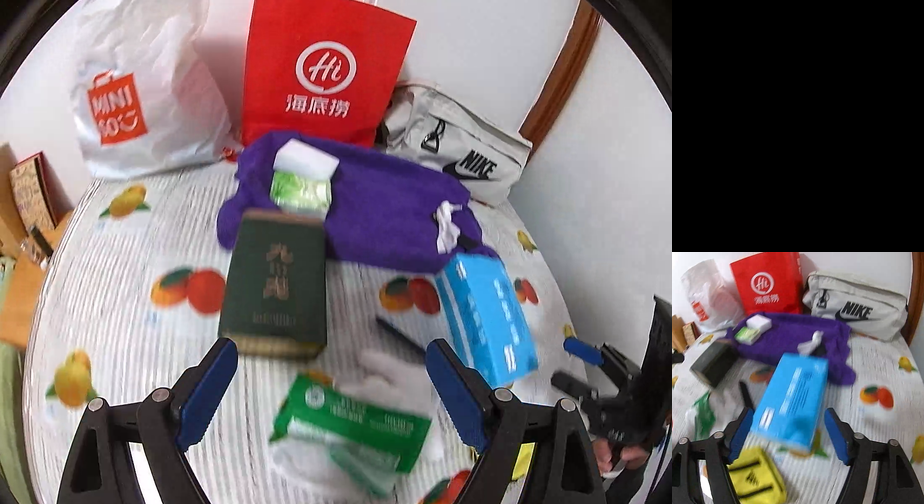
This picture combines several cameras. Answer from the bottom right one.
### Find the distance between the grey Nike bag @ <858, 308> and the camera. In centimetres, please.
Roughly 29.9cm.

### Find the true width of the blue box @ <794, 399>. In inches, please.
Roughly 3.4in.

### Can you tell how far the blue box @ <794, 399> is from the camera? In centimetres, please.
Roughly 18.1cm.

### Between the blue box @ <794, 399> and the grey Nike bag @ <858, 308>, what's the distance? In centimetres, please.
Roughly 31.8cm.

